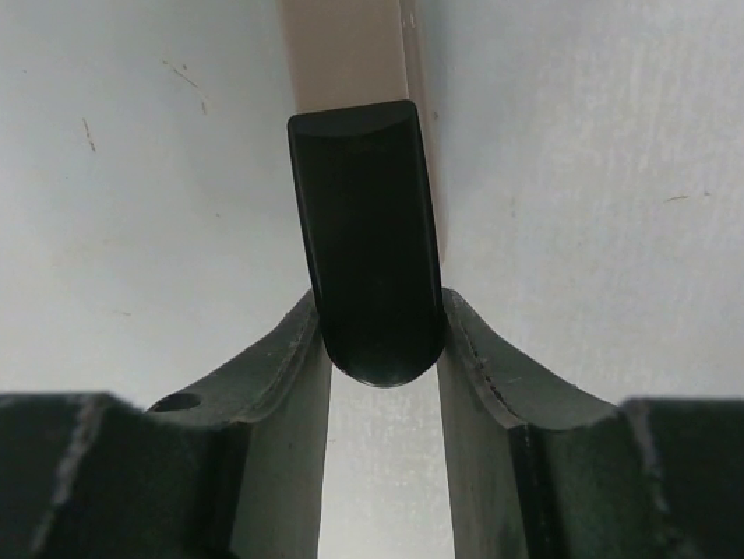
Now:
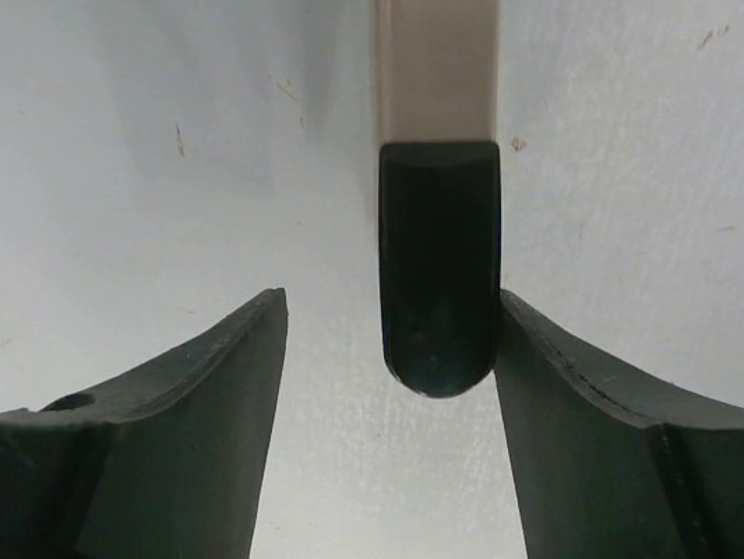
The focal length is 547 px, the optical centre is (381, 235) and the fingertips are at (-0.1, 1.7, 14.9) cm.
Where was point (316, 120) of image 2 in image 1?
[218, 105]
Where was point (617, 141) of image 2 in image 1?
[538, 105]
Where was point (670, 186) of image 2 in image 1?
[605, 152]
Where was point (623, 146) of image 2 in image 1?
[545, 110]
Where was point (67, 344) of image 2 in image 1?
[17, 354]
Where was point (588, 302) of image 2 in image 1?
[533, 288]
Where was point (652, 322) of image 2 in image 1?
[609, 308]
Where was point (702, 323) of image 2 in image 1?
[666, 307]
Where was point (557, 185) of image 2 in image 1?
[478, 158]
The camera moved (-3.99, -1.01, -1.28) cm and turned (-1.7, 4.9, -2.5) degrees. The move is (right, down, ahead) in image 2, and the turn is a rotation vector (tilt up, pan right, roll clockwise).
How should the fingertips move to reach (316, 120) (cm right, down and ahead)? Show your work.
In image 1: (218, 105)
Lens distortion: small
Without the rotation = (218, 105) rotated by (1.7, -4.9, 2.5) degrees = (171, 75)
Shift in x = 171 - 316 = -145 px
Pixels from centre = 171 - 381 = -210 px
Depth = (focal length * move right - pixels from centre * move ahead) / shift = (547 * (-3.99) - (-210) * (-1.28)) / (-145) = (-2182.53 - 268.8) / (-145) = -2451.33 / (-145) = 16.9 cm
Right of the camera = (x - centre x) * depth / focal length = (316 - 381) * 16.9 / 547 = -2.0 cm
Down from the camera = (y - centre y) * depth / focal length = (120 - 235) * 16.9 / 547 = -3.6 cm
From the fingertips = (right, down, depth) - fingertips = (-2.0, -3.6, 16.9) - (-0.1, 1.7, 14.9) = (-1.9, -5.3, 2.0) cm
Between the fingers? no
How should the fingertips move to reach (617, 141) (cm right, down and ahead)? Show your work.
In image 1: (538, 105)
Lens distortion: small
Without the rotation = (538, 105) rotated by (1.7, -4.9, 2.5) degrees = (495, 97)
Shift in x = 495 - 617 = -122 px
Pixels from centre = 495 - 381 = 114 px
Depth = (focal length * move right - pixels from centre * move ahead) / shift = (547 * (-3.99) - 114 * (-1.28)) / (-122) = (-2182.53 - (-145.92)) / (-122) = -2036.61 / (-122) = 16.7 cm
Right of the camera = (x - centre x) * depth / focal length = (617 - 381) * 16.7 / 547 = 7.2 cm
Down from the camera = (y - centre y) * depth / focal length = (141 - 235) * 16.7 / 547 = -2.9 cm
From the fingertips = (right, down, depth) - fingertips = (7.2, -2.9, 16.7) - (-0.1, 1.7, 14.9) = (7.3, -4.6, 1.8) cm
Between the fingers? no
